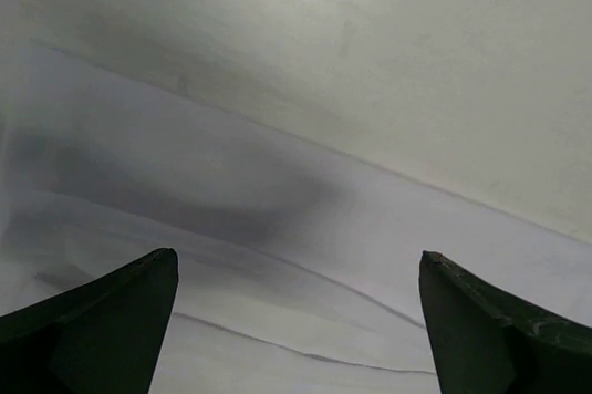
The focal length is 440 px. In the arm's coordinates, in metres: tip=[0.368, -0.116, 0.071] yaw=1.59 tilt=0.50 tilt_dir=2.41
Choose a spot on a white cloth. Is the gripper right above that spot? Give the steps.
White cloth: at (296, 356)
Where the gripper would land: (257, 190)
Gap right in the picture ≈ 0.017 m
Gap up in the picture ≈ -0.118 m
Picture right, in the arm's axes = (cos(yaw), sin(yaw)) = (cos(1.59), sin(1.59)) = (-0.019, 1.000)
Picture up, in the arm's axes = (-sin(yaw), cos(yaw)) = (-1.000, -0.019)
Move = gap right * picture right + gap up * picture up = 0.017 * (-0.019, 1.000) + (-0.118) * (-1.000, -0.019) = (0.118, 0.019) m
Target = tip + move = (0.368, -0.116) + (0.118, 0.019) = (0.486, -0.097) m
Distance to move = sqrt(0.118^2 + 0.019^2) = 0.120 m
Lined up (within 0.02 m)? 0.120 >= 0.02, so no
